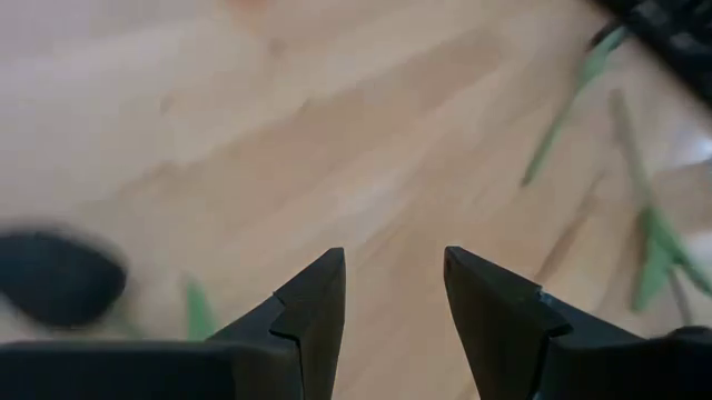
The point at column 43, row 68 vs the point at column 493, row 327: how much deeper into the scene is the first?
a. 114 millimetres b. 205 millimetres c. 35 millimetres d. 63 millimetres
a
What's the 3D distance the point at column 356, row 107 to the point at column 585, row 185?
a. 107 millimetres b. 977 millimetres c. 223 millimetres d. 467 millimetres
c
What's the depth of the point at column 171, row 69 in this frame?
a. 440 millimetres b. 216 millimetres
b
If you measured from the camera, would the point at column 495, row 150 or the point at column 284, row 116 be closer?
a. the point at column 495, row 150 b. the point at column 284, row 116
b
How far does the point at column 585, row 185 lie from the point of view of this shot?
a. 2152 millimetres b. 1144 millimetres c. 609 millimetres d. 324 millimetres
d
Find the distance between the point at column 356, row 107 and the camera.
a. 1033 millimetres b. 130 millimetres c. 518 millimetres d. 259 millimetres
d
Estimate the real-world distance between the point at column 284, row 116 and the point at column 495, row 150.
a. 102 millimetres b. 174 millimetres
b
